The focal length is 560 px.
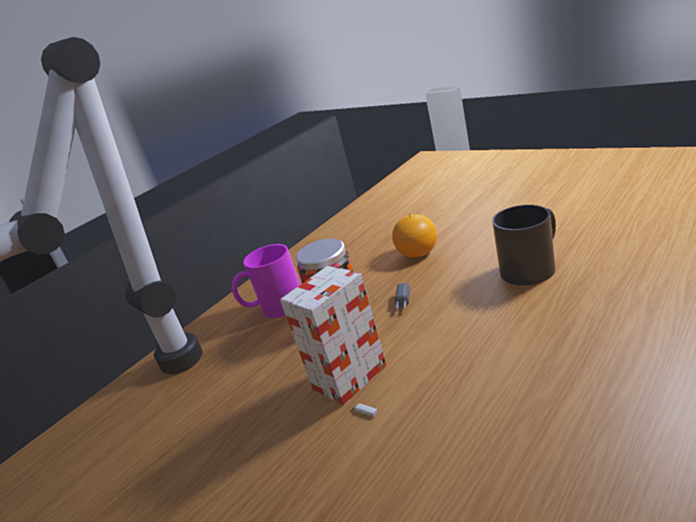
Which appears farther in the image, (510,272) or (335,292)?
(510,272)

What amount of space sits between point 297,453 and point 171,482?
166 millimetres

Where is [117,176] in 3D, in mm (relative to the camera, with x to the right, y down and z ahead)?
(-332, -122, 814)

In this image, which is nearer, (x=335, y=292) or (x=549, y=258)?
(x=335, y=292)

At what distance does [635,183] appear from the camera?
111.5cm

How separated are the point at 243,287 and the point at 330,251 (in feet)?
1.031

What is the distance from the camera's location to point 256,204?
1.552m

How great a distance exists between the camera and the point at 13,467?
0.827m

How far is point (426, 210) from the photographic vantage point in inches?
49.36

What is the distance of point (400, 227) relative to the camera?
1.043 m

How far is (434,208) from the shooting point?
1251 millimetres

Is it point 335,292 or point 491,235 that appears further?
point 491,235

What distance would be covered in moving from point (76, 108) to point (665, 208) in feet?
3.179

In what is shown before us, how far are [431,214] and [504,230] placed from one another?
363 mm

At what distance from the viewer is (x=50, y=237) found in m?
0.783

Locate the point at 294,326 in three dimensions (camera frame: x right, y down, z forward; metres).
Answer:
(-0.071, 0.087, 0.747)

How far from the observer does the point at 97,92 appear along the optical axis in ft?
2.564
